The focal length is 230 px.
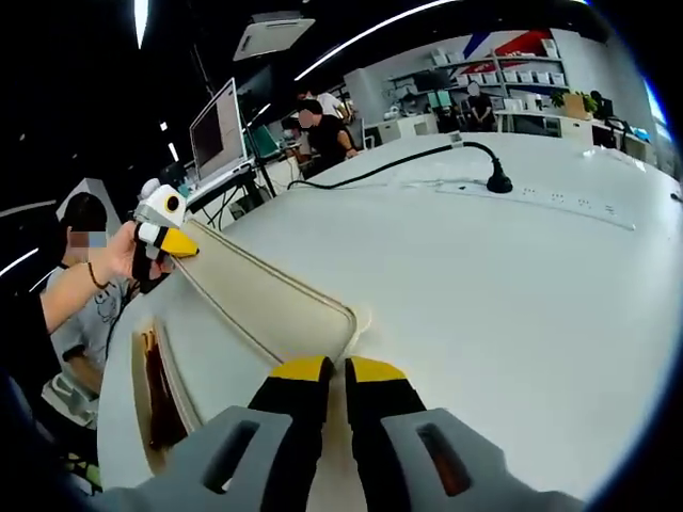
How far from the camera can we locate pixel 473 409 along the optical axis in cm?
7.3

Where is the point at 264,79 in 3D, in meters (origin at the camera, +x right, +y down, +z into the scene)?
(-0.566, -1.337, 1.264)

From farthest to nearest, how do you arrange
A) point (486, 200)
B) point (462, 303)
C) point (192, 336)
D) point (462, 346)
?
point (486, 200), point (192, 336), point (462, 303), point (462, 346)

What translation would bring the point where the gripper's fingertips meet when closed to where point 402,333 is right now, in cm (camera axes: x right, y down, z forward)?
(2.8, -0.7, 0.0)

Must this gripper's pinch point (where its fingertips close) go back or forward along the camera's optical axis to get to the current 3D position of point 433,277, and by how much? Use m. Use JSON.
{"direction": "forward", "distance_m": 0.029}

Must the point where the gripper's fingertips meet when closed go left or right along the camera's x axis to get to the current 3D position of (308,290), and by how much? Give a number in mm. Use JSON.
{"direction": "left", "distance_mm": 31}

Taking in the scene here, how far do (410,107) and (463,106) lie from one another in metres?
1.002

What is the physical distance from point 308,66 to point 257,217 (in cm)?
489.4

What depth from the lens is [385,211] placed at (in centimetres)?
27.8

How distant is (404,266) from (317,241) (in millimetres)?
123

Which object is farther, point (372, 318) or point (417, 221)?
point (417, 221)

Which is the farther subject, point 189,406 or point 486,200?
point 486,200

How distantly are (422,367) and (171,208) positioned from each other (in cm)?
34.5

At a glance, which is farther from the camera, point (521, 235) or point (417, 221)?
point (417, 221)

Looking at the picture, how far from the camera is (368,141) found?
112.26 inches

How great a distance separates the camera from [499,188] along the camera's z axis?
217 millimetres

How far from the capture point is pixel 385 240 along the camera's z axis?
220 millimetres

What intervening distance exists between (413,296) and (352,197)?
247mm

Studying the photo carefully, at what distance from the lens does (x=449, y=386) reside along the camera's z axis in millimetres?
88

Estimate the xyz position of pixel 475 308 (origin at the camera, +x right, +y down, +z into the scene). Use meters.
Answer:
(0.086, 0.034, 0.120)

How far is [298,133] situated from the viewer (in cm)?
216.6

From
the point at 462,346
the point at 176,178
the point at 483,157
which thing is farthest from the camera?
the point at 176,178

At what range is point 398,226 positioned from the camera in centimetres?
23.6

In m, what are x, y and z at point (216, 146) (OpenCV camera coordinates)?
(-0.351, -0.311, 0.525)

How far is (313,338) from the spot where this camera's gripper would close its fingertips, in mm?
27

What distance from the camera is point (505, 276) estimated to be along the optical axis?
0.127m

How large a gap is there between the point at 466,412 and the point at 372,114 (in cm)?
538.8
